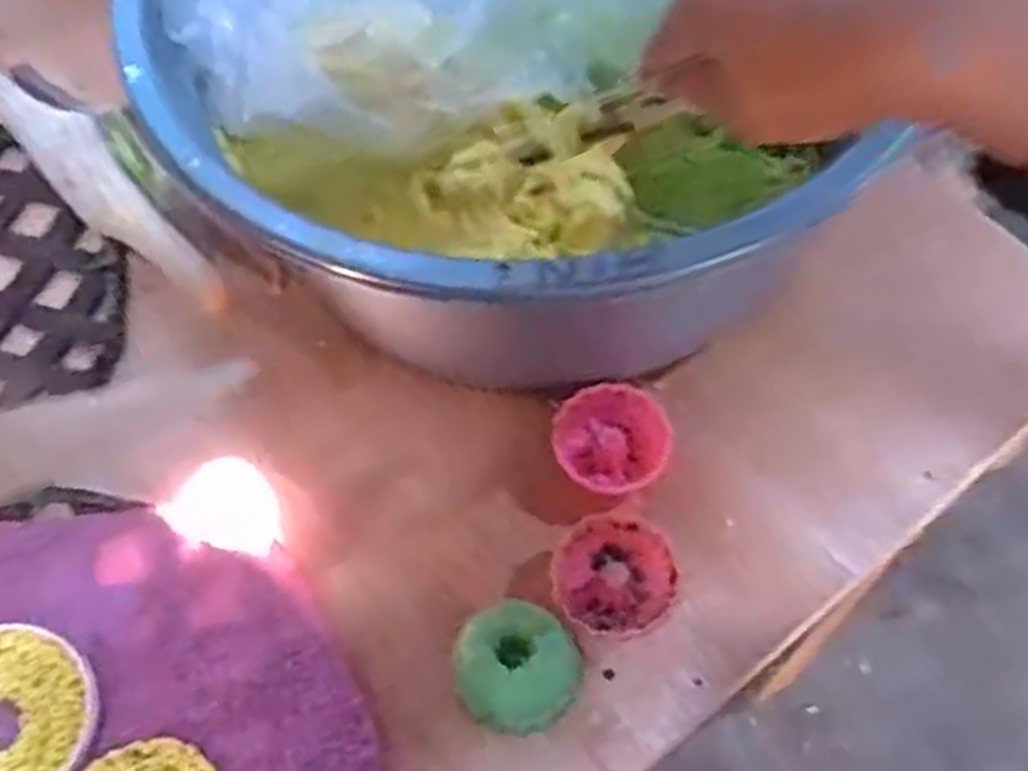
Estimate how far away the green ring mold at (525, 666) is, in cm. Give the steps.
Endpoints: (517, 598), (517, 734)
True size ≈ 6.5 cm
Size in the image = 734 − 598 = 136 px
Focal length ≈ 970 px
Depth = focal length × true size ÷ size in the image = 970 × 6.5 ÷ 136 = 46.4 cm
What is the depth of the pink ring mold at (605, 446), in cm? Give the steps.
Endpoints: (550, 439), (673, 439)
True size ≈ 6.6 cm
Size in the image = 673 − 550 = 123 px
Depth = focal length × true size ÷ size in the image = 970 × 6.6 ÷ 123 = 52.0 cm
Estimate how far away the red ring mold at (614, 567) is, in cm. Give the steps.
Endpoints: (549, 574), (678, 574)
True size ≈ 6.5 cm
Size in the image = 678 − 549 = 129 px
Depth = focal length × true size ÷ size in the image = 970 × 6.5 ÷ 129 = 48.9 cm
